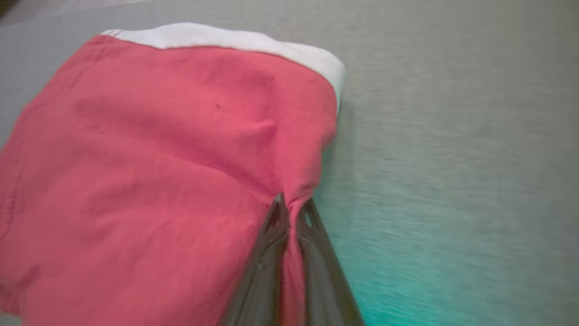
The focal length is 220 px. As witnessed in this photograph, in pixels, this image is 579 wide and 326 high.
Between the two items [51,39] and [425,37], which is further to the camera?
[51,39]

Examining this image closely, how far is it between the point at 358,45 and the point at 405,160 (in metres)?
0.095

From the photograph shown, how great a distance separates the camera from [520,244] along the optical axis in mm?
97

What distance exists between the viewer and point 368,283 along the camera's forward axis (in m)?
0.099

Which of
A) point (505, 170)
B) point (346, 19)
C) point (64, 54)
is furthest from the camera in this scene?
point (64, 54)

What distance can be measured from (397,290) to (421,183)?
5.3 centimetres

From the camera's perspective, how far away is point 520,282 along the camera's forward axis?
9.2cm

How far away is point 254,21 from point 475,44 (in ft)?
0.557

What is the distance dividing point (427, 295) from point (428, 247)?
20mm

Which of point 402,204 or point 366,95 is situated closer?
point 402,204

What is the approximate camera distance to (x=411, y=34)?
16.0cm

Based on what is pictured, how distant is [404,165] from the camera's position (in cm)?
11.6

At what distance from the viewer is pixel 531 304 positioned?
0.289 ft

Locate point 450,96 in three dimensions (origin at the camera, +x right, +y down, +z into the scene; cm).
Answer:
(9.7, -5.1, 13.2)

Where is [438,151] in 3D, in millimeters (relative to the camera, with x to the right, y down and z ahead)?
(80, -16, 118)

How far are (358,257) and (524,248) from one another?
75 mm

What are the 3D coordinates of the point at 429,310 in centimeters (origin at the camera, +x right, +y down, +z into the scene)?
(5.9, 5.5, 9.2)

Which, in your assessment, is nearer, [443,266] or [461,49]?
[443,266]

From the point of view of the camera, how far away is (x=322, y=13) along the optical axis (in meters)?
0.182

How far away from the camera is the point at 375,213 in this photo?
109mm

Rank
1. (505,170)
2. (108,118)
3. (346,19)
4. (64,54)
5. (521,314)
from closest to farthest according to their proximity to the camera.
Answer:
1. (521,314)
2. (505,170)
3. (108,118)
4. (346,19)
5. (64,54)

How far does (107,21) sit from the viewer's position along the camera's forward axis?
23.0cm
